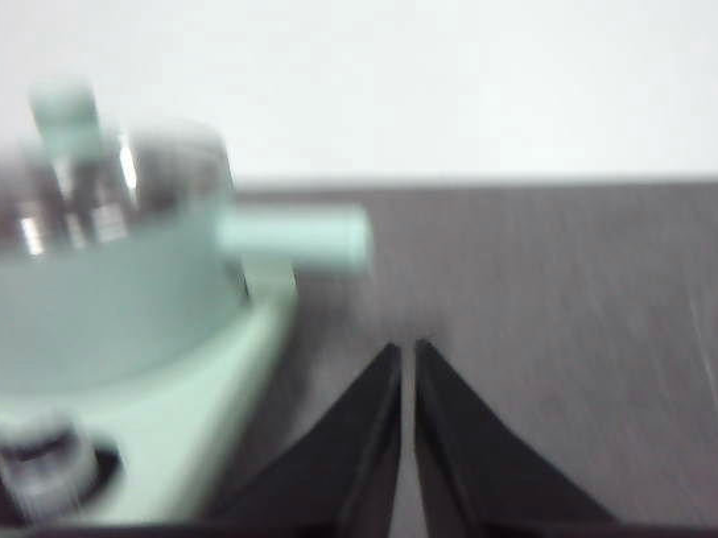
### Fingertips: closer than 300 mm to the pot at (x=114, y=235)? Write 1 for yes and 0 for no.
1

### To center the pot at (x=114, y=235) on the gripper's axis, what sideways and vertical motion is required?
left 135 mm / down 35 mm

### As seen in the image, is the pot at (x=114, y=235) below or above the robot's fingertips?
above

